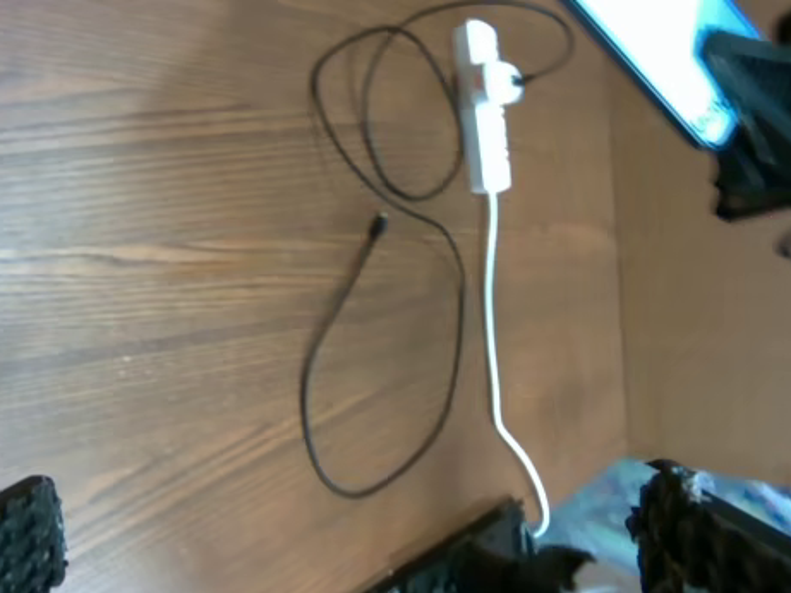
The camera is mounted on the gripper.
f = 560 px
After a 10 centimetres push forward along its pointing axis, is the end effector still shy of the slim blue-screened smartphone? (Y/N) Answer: Y
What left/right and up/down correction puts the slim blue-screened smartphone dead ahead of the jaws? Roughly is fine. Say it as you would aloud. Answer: right by fifteen centimetres and up by seven centimetres
